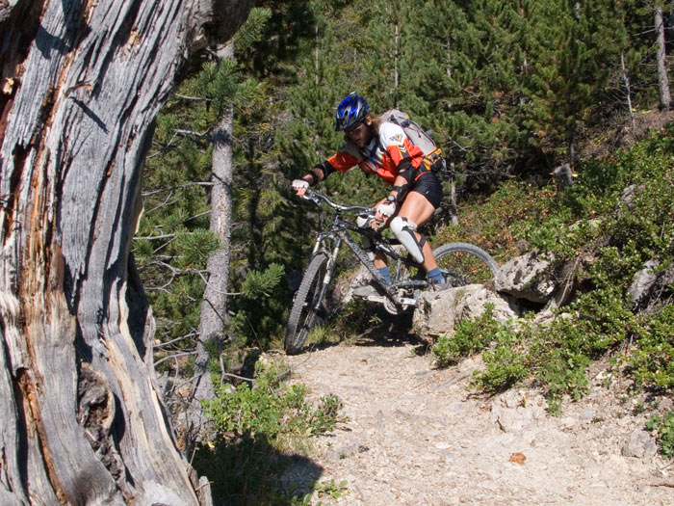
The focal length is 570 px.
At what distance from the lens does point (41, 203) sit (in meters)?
1.72

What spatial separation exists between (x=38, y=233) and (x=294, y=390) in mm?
2968

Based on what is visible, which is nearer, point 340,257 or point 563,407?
point 563,407

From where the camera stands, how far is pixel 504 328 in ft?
17.4

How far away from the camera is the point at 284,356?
666 centimetres

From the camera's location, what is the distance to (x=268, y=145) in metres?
13.5

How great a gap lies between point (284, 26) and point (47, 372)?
21.6ft

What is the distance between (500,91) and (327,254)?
31.2 ft

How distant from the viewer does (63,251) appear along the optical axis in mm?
1798

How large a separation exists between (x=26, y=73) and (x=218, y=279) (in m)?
4.52

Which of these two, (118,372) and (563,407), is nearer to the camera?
(118,372)

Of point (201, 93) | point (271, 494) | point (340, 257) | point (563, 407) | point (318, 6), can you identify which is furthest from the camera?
point (340, 257)

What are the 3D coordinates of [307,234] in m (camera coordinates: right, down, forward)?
(-0.53, -0.33, 10.41)

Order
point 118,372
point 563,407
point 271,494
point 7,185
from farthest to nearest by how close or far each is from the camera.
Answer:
point 563,407, point 271,494, point 118,372, point 7,185

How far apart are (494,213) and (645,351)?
9.27 m

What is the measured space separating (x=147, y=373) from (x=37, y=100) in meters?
0.99

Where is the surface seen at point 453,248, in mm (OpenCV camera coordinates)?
(1426, -59, 7008)

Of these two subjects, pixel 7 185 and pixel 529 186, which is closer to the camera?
pixel 7 185

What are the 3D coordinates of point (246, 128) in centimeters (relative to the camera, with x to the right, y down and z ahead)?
(-175, -241, 1116)

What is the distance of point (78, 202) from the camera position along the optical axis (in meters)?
1.83

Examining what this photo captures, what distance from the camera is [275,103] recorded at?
11.6 meters

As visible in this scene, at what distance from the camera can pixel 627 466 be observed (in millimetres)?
3533

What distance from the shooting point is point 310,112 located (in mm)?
10328
